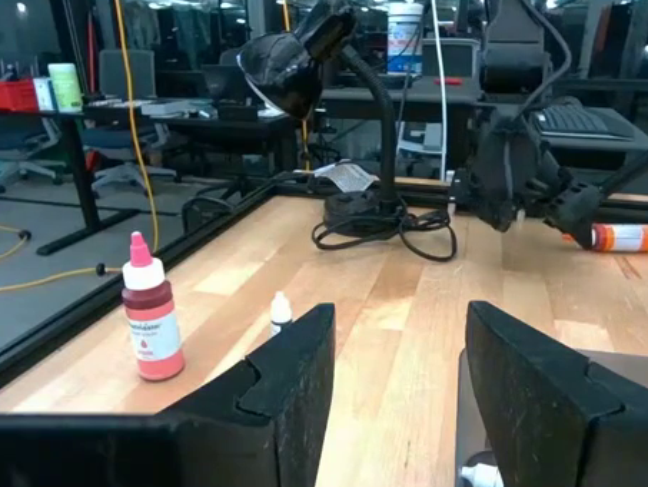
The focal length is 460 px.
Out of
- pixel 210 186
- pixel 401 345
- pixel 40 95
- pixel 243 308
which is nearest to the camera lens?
pixel 401 345

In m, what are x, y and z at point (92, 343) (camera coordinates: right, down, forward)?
(-0.206, 0.089, 0.431)

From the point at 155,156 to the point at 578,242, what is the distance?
13.233ft

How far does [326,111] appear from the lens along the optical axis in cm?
110.7

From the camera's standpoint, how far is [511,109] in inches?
18.47

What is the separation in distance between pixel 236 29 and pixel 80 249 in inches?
85.95

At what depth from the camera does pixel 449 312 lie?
0.459 m

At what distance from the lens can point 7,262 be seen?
8.557ft

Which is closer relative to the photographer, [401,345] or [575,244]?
[401,345]

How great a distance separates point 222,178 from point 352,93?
310.4cm

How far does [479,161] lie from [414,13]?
109.6cm

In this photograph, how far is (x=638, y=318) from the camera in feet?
1.424

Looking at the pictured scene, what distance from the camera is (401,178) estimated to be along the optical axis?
0.889m

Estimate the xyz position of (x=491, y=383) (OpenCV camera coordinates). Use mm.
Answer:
(32, 27, 87)

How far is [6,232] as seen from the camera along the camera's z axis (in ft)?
9.878

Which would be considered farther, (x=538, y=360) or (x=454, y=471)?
(x=454, y=471)

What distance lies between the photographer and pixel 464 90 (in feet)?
3.599

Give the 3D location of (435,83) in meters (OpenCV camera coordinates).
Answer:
(0.286, -0.407, 1.161)

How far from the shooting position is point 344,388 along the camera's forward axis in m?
0.362

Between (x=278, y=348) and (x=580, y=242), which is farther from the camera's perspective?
(x=580, y=242)

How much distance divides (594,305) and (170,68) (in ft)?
12.808

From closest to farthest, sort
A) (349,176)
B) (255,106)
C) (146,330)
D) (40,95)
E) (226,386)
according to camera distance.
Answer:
(226,386) < (146,330) < (349,176) < (255,106) < (40,95)

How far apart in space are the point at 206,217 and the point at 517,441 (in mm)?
654
